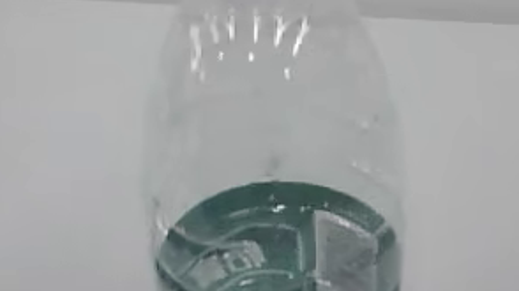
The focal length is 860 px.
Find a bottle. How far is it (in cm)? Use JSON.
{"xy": [270, 163], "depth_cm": 37.4}
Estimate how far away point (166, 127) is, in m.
0.400
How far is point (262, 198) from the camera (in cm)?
18.6
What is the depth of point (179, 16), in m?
0.494
